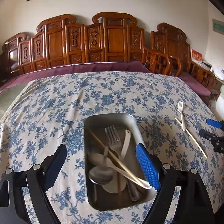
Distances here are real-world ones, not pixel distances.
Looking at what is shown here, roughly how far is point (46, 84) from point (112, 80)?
36.3 cm

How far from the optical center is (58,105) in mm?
362

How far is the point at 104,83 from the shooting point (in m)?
0.494

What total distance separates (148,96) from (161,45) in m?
1.150

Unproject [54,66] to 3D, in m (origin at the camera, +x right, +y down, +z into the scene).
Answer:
(-0.673, -0.558, 1.058)

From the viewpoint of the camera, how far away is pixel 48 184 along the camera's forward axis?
0.186ft

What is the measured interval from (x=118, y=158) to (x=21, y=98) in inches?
21.39

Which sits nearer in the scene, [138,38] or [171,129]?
[171,129]

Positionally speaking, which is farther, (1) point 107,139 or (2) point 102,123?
(2) point 102,123

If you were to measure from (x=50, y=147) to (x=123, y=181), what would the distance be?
20.3cm

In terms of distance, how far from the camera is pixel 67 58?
1.057 meters

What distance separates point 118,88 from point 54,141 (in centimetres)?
33.6

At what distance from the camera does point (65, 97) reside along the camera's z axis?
0.402 metres

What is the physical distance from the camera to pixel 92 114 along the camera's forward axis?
33.7cm

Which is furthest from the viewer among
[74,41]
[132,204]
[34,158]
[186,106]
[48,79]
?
[74,41]

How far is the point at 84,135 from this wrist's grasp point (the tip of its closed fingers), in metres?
0.101

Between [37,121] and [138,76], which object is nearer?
[37,121]

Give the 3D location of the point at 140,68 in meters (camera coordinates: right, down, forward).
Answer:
(0.302, -0.456, 1.013)

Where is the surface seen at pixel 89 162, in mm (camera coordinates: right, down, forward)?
(-48, 110, 206)

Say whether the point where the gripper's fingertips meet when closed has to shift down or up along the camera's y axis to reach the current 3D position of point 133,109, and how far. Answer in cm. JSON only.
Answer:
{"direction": "up", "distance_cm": 5.1}

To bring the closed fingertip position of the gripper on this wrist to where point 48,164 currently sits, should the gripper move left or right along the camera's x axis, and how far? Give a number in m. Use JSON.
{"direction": "left", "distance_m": 0.039}

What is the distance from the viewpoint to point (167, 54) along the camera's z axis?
2.221 feet

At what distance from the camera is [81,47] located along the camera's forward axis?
102.1 centimetres

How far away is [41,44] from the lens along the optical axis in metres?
0.900

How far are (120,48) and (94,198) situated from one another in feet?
4.317

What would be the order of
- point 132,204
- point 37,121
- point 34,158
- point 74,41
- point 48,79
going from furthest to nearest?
point 74,41
point 48,79
point 37,121
point 34,158
point 132,204

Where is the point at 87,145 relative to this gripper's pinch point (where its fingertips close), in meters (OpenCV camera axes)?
(-0.044, 0.038, 0.110)
